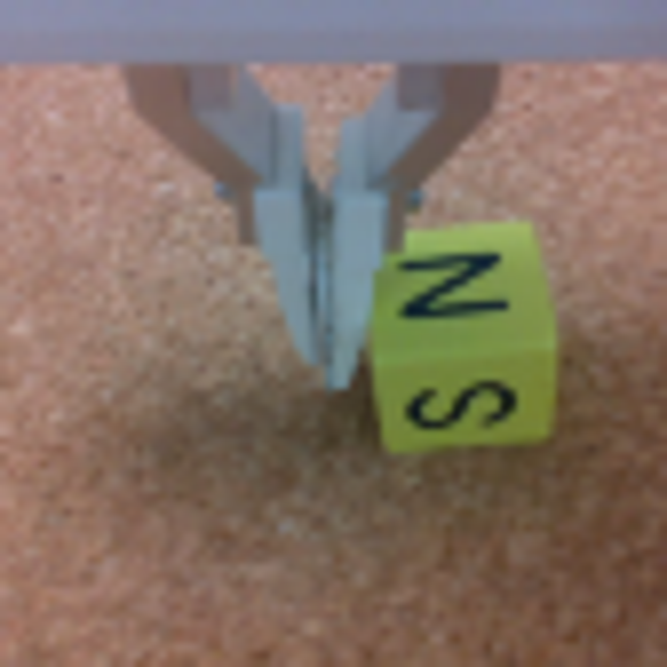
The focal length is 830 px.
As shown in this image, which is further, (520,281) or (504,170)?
(504,170)

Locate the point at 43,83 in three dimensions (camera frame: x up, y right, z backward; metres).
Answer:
(0.085, -0.101, -0.285)

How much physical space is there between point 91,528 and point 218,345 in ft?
0.17

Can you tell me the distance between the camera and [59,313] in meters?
0.22

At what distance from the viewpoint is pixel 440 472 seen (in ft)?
0.57

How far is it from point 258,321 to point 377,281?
0.180ft

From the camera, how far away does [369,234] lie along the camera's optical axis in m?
0.14

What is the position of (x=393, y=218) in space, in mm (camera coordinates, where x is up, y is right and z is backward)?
(20, 9, -144)

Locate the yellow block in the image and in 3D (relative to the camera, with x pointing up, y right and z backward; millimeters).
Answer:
(448, 345), at (-2, 20, -157)

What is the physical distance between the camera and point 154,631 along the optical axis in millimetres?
160

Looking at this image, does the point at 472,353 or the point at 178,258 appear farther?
the point at 178,258

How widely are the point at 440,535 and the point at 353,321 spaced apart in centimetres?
4.6

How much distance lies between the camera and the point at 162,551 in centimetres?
17.1

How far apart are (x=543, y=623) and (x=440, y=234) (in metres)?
0.07

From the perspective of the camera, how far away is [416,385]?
16.4 centimetres

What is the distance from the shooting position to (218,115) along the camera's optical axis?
128 mm

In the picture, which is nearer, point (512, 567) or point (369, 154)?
point (369, 154)

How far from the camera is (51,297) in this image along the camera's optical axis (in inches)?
8.70
